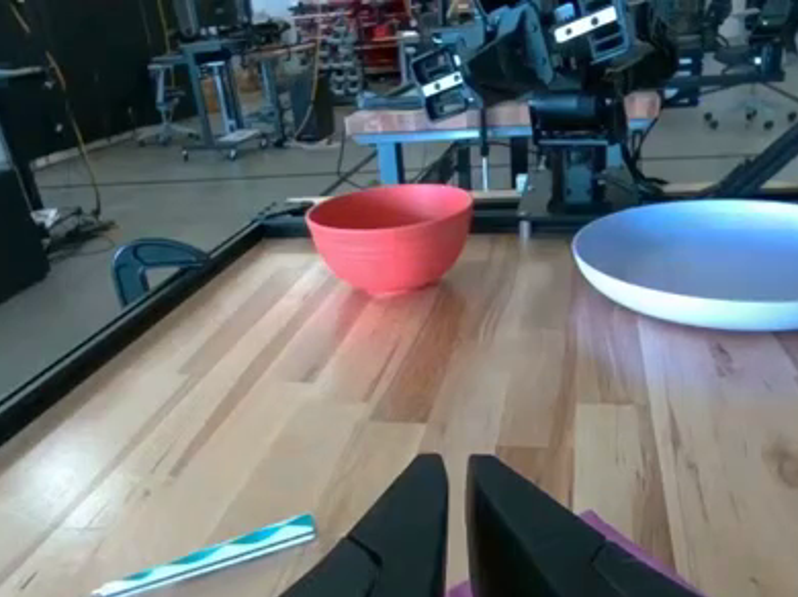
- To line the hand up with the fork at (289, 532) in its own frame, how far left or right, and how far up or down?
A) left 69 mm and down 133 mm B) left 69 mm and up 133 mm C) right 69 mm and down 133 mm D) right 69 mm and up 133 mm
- A)
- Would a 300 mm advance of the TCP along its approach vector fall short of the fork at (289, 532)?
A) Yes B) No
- B)
